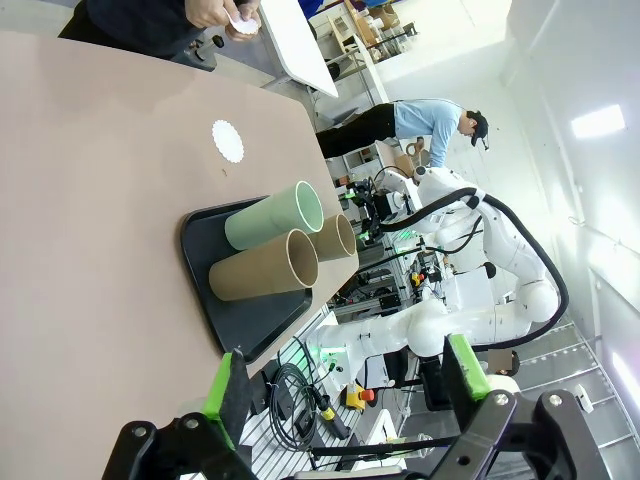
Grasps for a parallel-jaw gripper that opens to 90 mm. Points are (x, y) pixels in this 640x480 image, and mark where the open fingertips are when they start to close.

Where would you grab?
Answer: [[271, 236], [292, 294]]

